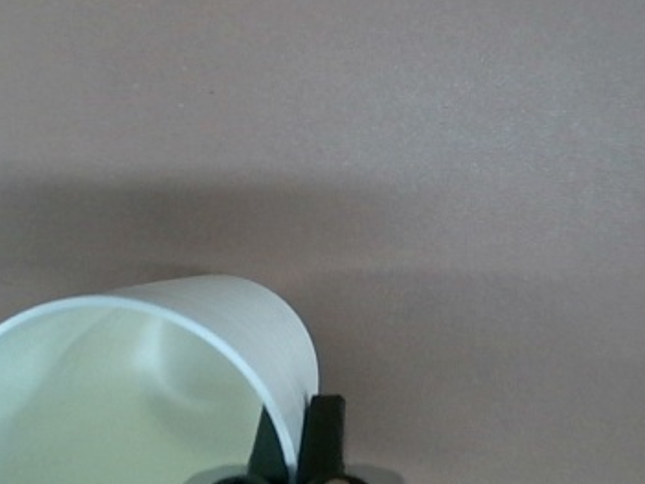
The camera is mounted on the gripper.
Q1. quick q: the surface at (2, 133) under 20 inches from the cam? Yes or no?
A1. Yes

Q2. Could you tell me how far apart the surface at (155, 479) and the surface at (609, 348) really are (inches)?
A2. 6.1 inches

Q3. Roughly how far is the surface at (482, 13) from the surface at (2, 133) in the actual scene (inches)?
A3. 6.8 inches

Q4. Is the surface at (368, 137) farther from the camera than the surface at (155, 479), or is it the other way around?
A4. The surface at (368, 137)

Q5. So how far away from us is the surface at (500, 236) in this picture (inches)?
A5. 9.7 inches

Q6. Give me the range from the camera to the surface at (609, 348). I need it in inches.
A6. 9.8 inches

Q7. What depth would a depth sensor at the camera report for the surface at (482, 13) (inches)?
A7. 9.4 inches

